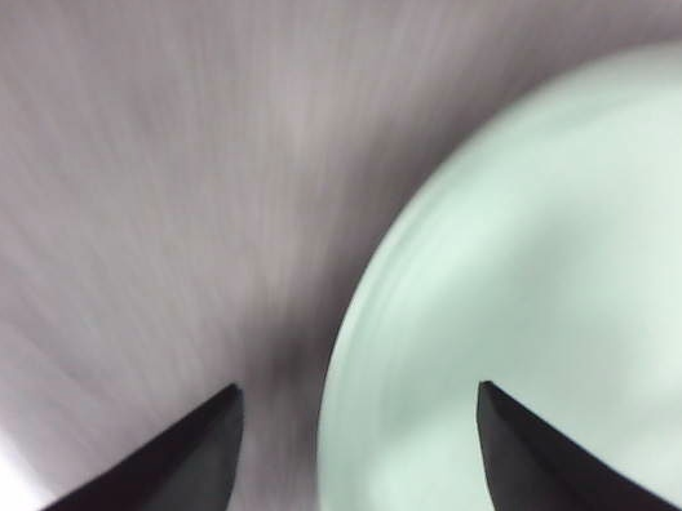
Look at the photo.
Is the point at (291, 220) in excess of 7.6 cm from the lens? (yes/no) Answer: Yes
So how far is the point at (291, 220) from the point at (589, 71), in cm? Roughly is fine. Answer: 11 cm
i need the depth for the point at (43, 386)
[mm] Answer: 169 mm
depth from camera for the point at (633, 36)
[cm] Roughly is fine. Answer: 19 cm
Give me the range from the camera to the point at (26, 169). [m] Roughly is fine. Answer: 0.16 m
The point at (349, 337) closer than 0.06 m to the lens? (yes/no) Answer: No
